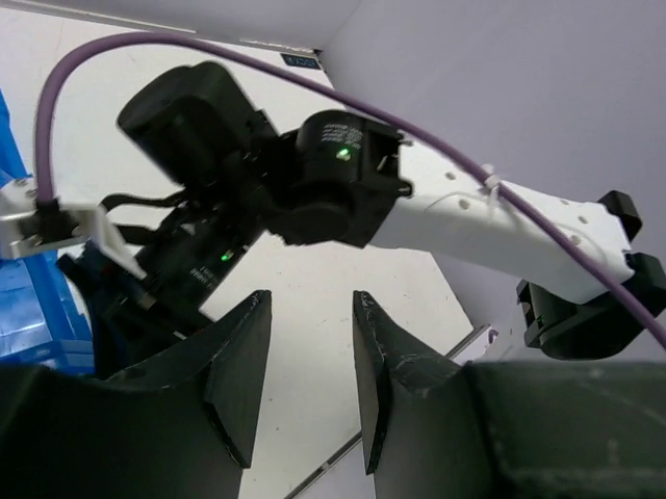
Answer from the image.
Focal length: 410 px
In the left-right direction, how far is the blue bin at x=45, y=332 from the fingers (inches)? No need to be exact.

Roughly 10in left for the blue bin at x=45, y=332.

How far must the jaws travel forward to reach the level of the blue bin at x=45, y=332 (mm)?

104mm ahead.

